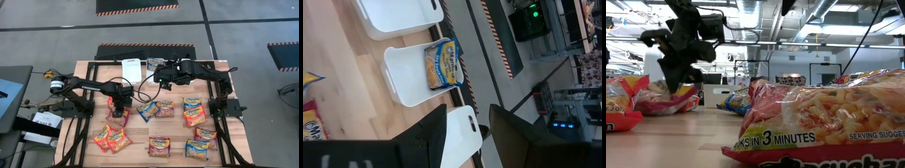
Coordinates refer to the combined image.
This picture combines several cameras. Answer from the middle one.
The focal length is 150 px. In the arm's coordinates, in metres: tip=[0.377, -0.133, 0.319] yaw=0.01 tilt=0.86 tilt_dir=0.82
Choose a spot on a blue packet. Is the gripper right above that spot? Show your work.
Blue packet: at (442, 63)
Spot straight below the gripper: (374, 116)
Offset right in the image ~ 0.137 m
Offset up in the image ~ 0.142 m
Image right, in the arm's axes = (cos(yaw), sin(yaw)) = (cos(0.01), sin(0.01)) = (1.000, 0.010)
Image up, in the arm's axes = (-sin(yaw), cos(yaw)) = (-0.010, 1.000)
Move = offset right * image right + offset up * image up = 0.137 * (1.000, 0.010) + 0.142 * (-0.010, 1.000) = (0.136, 0.143) m
New position = tip + move = (0.377, -0.133) + (0.136, 0.143) = (0.513, 0.010) m
Length of the move = sqrt(0.136**2 + 0.143**2) = 0.197 m
Lined up (within 0.02 m)? 0.197 >= 0.02, so no
